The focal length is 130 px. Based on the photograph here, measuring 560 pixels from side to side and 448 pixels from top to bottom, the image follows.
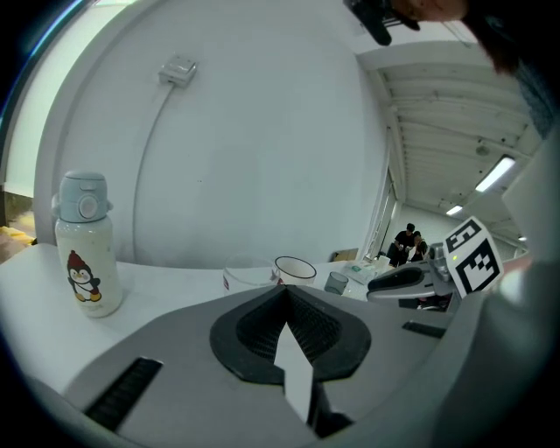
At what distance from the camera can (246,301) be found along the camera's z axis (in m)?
0.07

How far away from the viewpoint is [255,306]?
69 mm

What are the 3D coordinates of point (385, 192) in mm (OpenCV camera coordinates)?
(2292, -668, 2447)

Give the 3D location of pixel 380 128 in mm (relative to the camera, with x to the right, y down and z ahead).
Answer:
(1113, -1076, 1093)

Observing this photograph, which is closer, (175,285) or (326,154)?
(175,285)

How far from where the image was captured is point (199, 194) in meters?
0.34

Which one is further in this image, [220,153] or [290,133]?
[290,133]

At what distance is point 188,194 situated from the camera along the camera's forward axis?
1.052 ft

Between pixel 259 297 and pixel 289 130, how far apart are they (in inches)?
21.87

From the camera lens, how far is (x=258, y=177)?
435 mm

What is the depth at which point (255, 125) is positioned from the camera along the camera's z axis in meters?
0.38

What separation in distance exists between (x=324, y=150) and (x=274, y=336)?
2.368 feet

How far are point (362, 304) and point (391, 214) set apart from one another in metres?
5.25

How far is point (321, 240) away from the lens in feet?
2.58

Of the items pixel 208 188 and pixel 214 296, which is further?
pixel 208 188

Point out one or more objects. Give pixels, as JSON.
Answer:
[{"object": "bottle", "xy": [82, 245]}, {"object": "glass", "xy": [245, 276]}]

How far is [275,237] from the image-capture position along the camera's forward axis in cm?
55.1

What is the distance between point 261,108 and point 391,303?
0.59 metres
